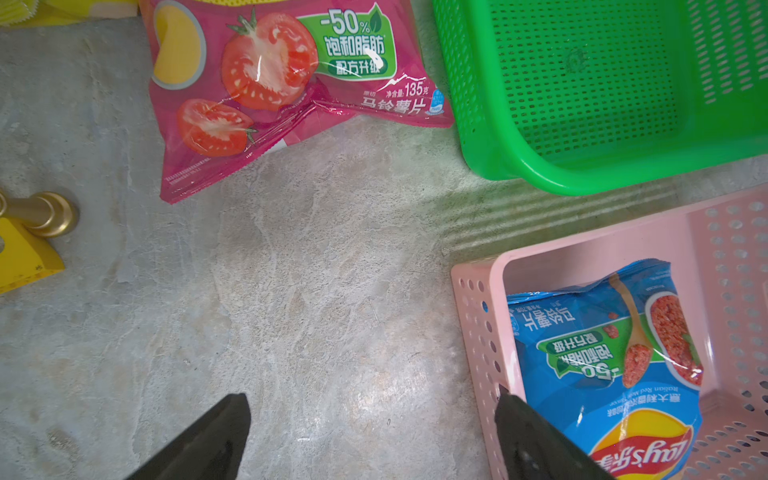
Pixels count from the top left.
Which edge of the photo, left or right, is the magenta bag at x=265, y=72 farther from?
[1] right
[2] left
[1] right
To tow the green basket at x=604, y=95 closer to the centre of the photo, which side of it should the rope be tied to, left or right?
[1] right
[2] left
[2] left
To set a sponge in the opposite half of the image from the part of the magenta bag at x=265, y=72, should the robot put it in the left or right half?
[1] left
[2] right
[2] right
